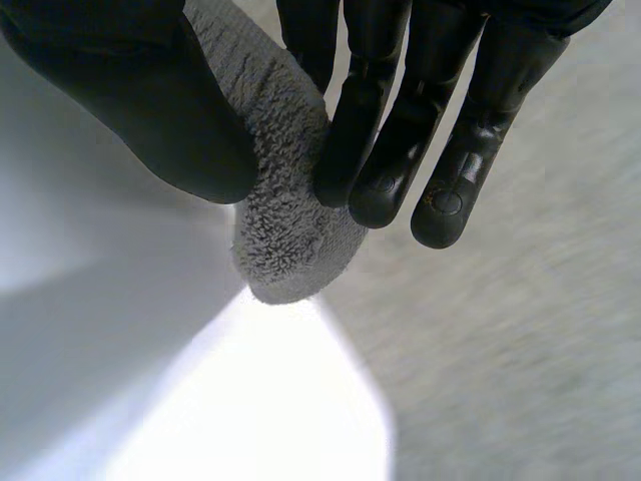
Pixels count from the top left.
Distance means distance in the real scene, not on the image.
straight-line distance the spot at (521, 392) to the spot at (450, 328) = 14.4 centimeters
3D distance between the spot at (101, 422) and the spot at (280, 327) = 26.3 centimeters
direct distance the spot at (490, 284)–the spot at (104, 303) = 50.1 centimeters
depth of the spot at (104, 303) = 28.1 centimeters
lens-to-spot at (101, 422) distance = 23.5 centimeters
